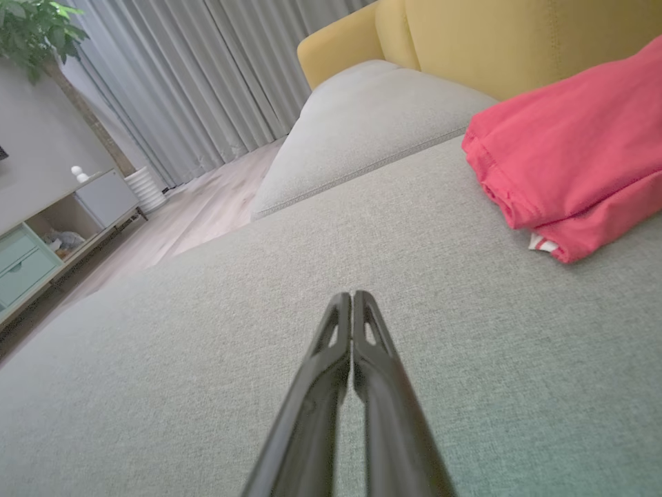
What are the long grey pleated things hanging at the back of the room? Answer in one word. Curtains
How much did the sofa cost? I can't tell the sofa's price from this photo.
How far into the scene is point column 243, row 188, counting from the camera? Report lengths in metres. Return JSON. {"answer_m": 2.51}
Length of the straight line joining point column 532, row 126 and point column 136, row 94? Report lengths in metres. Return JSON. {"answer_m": 4.24}
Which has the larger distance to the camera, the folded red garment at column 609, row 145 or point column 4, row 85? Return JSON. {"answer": "point column 4, row 85"}
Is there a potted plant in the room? Yes, there is.
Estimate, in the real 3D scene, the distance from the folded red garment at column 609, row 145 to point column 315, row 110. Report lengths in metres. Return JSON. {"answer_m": 1.24}
